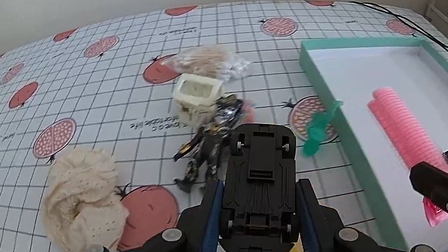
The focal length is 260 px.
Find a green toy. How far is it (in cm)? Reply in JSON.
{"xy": [317, 132], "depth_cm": 22.4}
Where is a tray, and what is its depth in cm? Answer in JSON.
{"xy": [359, 155], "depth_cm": 21.8}
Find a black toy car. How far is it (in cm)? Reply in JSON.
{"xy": [258, 185], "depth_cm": 11.5}
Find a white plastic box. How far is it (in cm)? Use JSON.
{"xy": [197, 98], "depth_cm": 26.8}
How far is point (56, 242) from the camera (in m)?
0.163
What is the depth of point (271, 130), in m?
0.133
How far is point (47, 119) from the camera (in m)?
0.283
